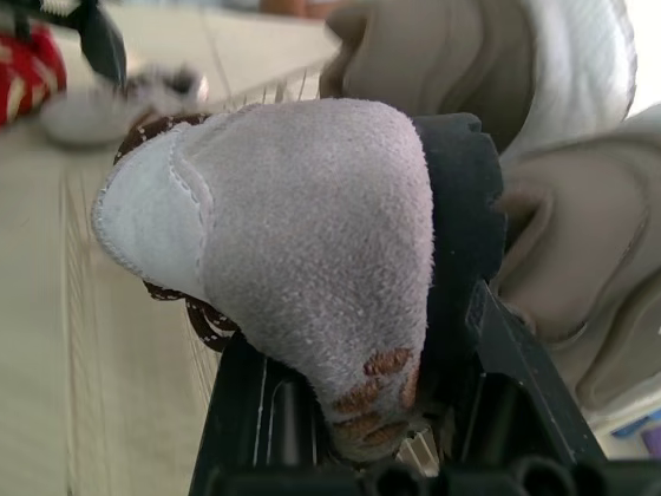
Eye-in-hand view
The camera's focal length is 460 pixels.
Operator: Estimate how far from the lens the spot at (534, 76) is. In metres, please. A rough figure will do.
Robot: 0.16m.
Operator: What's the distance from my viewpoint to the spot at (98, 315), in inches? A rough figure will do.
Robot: 14in.
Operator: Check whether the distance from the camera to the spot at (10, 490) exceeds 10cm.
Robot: Yes.
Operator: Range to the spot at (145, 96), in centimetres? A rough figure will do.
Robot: 45cm.
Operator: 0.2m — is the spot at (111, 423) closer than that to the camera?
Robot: No.
